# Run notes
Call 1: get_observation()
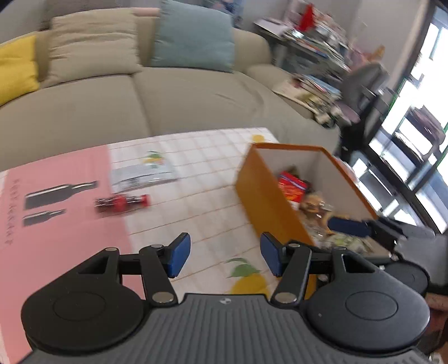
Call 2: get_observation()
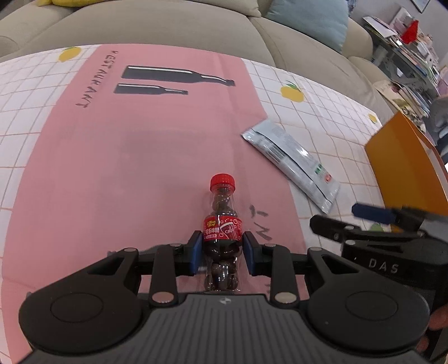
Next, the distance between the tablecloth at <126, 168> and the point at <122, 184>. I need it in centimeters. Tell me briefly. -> Around 1.7 cm, point to point.
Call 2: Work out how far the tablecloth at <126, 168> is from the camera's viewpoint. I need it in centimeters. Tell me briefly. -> 17.7 cm.
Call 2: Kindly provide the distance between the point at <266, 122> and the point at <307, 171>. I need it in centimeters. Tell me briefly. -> ~8.4 cm
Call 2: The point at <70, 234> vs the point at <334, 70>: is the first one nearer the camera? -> Yes
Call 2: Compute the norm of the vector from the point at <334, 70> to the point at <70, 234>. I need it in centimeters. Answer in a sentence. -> That's roughly 77.8 cm.
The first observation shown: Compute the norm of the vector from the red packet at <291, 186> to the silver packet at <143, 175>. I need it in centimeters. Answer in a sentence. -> They're about 29.5 cm apart.
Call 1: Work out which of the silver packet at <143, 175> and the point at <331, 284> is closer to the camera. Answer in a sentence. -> The point at <331, 284> is the nearer one.
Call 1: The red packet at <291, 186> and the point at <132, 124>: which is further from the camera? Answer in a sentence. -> That would be the point at <132, 124>.
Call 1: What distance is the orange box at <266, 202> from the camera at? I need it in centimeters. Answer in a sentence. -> I'd say 33.4 cm.
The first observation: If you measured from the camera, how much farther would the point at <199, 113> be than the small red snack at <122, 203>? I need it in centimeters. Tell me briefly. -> 30.7 cm.
